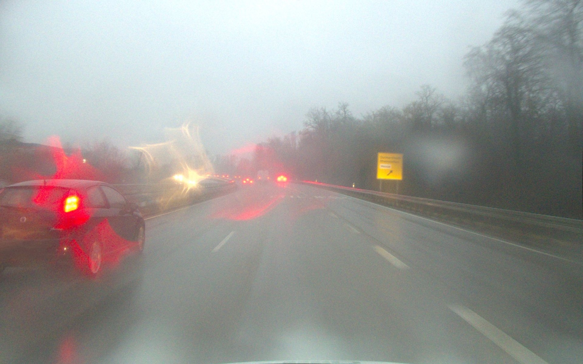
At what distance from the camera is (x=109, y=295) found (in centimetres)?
646

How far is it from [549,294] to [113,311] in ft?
19.0

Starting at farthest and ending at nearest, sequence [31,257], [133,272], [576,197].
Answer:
1. [576,197]
2. [133,272]
3. [31,257]

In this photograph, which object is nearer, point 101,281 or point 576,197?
point 101,281

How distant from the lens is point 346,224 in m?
43.9

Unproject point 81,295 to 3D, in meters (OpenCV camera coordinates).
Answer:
(-2.66, 1.38, 6.07)

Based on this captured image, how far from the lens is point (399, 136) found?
43487 millimetres

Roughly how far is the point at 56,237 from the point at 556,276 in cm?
779

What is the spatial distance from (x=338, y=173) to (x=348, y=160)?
4.71 feet

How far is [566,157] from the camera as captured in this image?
1922 cm

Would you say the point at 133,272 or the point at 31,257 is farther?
the point at 133,272

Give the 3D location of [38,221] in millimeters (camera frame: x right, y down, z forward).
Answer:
(-3003, 475, 5718)

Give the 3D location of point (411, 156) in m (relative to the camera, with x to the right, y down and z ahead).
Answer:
(10.23, -1.95, 43.42)

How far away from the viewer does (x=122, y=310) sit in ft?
18.8

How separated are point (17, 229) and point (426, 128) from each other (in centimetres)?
4034

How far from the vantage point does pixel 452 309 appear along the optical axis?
6.08m

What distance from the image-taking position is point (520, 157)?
166 ft

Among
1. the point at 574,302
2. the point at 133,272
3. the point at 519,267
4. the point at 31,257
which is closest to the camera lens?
the point at 31,257

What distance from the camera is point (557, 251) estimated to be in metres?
11.5

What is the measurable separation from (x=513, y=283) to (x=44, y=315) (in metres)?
6.58

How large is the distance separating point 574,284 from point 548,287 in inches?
28.1

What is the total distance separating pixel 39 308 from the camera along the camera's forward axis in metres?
5.55

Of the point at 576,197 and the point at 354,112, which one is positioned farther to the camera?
the point at 354,112
